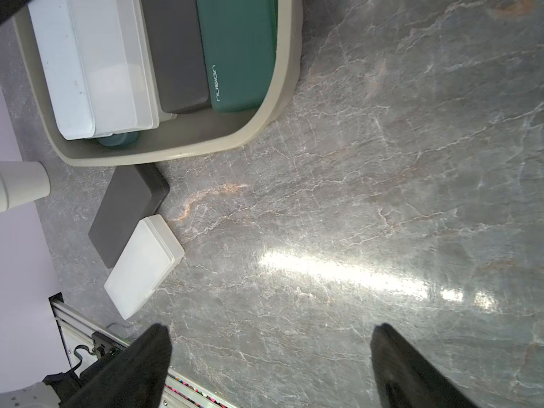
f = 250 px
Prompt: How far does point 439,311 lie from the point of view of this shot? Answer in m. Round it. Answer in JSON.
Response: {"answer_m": 0.20}

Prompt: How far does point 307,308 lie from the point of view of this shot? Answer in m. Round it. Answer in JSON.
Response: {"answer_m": 0.25}

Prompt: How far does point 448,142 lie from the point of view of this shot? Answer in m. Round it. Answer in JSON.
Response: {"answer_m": 0.17}

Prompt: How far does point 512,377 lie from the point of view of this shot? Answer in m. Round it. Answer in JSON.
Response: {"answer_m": 0.18}

